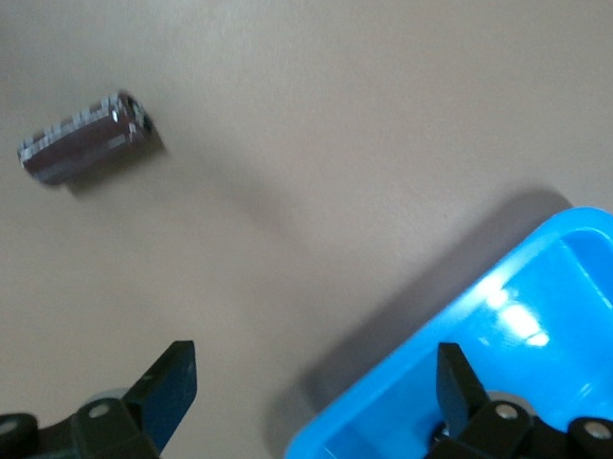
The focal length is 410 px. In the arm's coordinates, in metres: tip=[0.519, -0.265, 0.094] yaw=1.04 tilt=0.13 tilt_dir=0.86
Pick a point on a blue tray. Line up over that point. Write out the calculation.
Blue tray: pixel (568, 327)
Going straight down, the gripper lands at: (306, 288)
Gap right in the picture ≈ 0.182 m
Gap up in the picture ≈ -0.037 m
Picture right, in the arm's axes = (cos(yaw), sin(yaw)) = (cos(1.04), sin(1.04)) = (0.506, 0.862)
Picture up, in the arm's axes = (-sin(yaw), cos(yaw)) = (-0.862, 0.506)
Move = gap right · picture right + gap up · picture up = 0.182 · (0.506, 0.862) + (-0.037) · (-0.862, 0.506) = (0.124, 0.138) m
Target = tip + move = (0.519, -0.265) + (0.124, 0.138) = (0.643, -0.127) m
Length of the move = √(0.124² + 0.138²) = 0.186 m
Lined up before the move (within 0.02 m)? 0.186 ≥ 0.02, so no
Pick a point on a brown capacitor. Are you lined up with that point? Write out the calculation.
Brown capacitor: pixel (116, 125)
Going straight down, the gripper lands at: (306, 288)
Gap right in the picture ≈ -0.100 m
Gap up in the picture ≈ 0.103 m
Picture right, in the arm's axes = (cos(yaw), sin(yaw)) = (cos(1.04), sin(1.04)) = (0.506, 0.862)
Picture up, in the arm's axes = (-sin(yaw), cos(yaw)) = (-0.862, 0.506)
Move = gap right · picture right + gap up · picture up = -0.100 · (0.506, 0.862) + 0.103 · (-0.862, 0.506) = (-0.139, -0.034) m
Target = tip + move = (0.519, -0.265) + (-0.139, -0.034) = (0.380, -0.299) m
Length of the move = √((-0.139)² + (-0.034)²) = 0.143 m
Lined up (within 0.02 m)? 0.143 ≥ 0.02, so no
